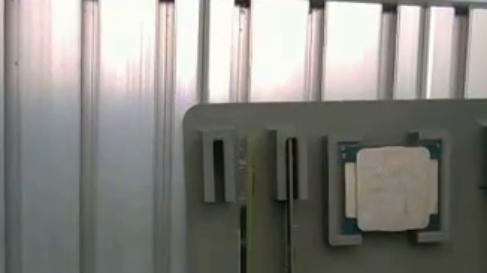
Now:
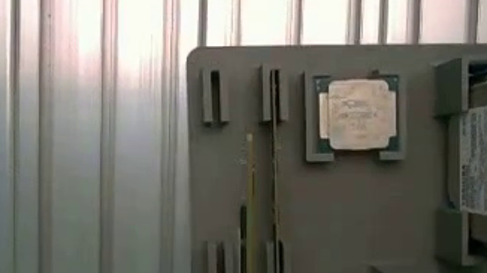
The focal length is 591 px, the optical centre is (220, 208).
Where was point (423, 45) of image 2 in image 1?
[470, 100]
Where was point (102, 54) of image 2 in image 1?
[81, 108]
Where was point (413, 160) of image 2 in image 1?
[456, 240]
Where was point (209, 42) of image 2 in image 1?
[211, 94]
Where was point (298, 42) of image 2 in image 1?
[319, 96]
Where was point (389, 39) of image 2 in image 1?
[428, 88]
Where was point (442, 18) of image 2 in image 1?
out of view
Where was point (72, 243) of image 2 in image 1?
out of view
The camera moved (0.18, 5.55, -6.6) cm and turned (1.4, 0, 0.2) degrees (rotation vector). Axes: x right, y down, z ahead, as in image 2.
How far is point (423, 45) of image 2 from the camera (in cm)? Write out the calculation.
Match in image 1: (470, 100)
Lens distortion: small
Corrected for the turn = (470, 100) rotated by (-1.4, 0, -0.2) degrees = (469, 114)
Parallax in y = 114 - 45 = 69 px
Pixels from centre = 114 - 208 = -94 px
Depth = (focal length * move down - pixels from centre * move ahead) / parallax = (591 * 5.55 - (-94) * (-6.6)) / 69 = (3280.05 - 620.4) / 69 = 2659.65 / 69 = 38.5 cm
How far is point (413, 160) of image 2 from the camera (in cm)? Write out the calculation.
Match in image 1: (456, 240)
Lens distortion: small
Corrected for the turn = (456, 240) rotated by (-1.4, 0, -0.2) degrees = (457, 254)
Parallax in y = 254 - 160 = 94 px
Pixels from centre = 254 - 208 = 46 px
Depth = (focal length * move down - pixels from centre * move ahead) / parallax = (591 * 5.55 - 46 * (-6.6)) / 94 = (3280.05 - (-303.6)) / 94 = 3583.65 / 94 = 38.1 cm
